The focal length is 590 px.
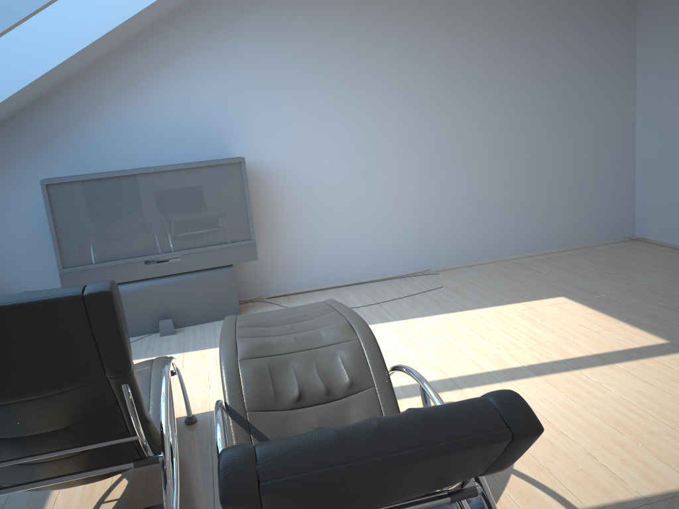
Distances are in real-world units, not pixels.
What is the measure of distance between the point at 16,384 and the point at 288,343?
1.21 metres

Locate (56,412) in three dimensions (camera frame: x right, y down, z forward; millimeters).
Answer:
(-917, 511, 1902)

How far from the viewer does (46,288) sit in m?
5.48

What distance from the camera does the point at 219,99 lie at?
5521mm

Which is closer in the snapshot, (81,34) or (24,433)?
(24,433)

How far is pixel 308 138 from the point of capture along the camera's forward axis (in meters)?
5.78

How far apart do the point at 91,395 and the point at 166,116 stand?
4.02 m

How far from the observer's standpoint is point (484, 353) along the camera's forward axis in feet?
13.3

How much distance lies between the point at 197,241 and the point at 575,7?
15.0 ft

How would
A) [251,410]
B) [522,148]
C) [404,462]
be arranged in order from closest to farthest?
1. [404,462]
2. [251,410]
3. [522,148]

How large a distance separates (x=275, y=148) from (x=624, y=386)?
3707 mm

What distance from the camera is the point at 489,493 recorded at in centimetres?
177

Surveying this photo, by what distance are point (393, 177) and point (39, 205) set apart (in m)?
3.37

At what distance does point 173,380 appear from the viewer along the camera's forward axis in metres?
4.16

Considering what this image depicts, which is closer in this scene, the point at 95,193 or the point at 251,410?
the point at 251,410

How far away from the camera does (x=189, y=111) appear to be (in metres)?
5.48

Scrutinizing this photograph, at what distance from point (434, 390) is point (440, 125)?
440 cm

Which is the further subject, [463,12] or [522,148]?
[522,148]

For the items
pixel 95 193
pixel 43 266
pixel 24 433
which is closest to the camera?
pixel 24 433

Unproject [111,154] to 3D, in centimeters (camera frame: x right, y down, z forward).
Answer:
(-209, -92, 539)

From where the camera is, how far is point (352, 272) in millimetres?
6141

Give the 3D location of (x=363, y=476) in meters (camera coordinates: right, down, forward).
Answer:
(0.05, 0.48, 1.27)

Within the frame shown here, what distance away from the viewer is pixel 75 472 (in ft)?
7.33
